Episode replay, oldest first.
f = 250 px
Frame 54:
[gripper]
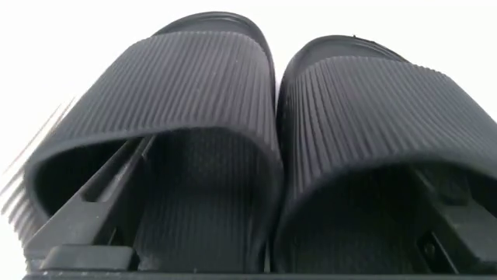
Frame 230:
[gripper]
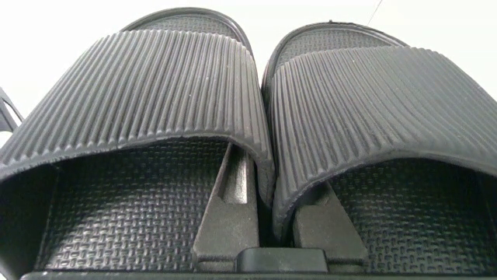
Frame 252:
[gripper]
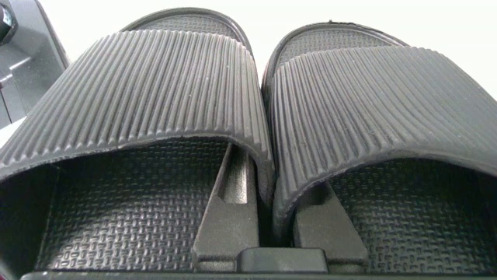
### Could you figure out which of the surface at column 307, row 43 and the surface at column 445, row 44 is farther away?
surface at column 445, row 44

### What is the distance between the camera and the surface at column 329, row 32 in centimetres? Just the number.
14.6

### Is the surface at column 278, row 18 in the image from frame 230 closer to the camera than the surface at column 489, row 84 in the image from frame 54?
Nope

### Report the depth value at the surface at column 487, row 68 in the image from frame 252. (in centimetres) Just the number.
27.0

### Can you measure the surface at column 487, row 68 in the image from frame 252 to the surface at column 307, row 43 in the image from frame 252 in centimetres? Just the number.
26.0

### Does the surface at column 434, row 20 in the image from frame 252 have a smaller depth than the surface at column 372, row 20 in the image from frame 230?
Yep

